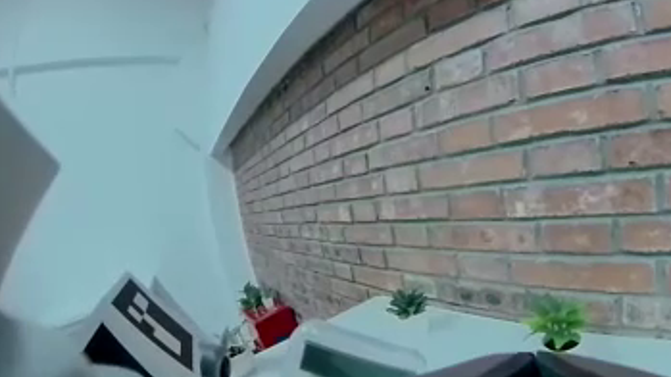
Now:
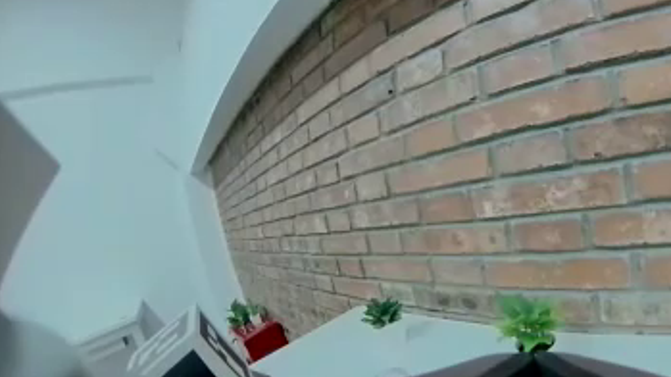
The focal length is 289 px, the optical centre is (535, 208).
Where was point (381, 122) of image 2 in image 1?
[415, 117]
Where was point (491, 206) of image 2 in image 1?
[522, 206]
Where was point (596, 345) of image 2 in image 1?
[617, 346]
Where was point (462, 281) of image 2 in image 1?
[487, 277]
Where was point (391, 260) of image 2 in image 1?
[416, 253]
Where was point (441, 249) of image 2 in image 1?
[468, 244]
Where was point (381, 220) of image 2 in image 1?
[409, 213]
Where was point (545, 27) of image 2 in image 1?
[587, 37]
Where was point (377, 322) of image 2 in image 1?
[402, 312]
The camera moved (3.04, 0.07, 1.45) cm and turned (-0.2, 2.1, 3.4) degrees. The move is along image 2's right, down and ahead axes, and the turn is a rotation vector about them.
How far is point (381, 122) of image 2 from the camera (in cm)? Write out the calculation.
In image 1: (415, 117)
Lens distortion: too large to triangulate
Estimated depth ≈ 49.3 cm
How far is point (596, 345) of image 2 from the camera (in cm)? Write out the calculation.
In image 1: (617, 346)
Lens distortion: too large to triangulate
Estimated depth ≈ 37.6 cm
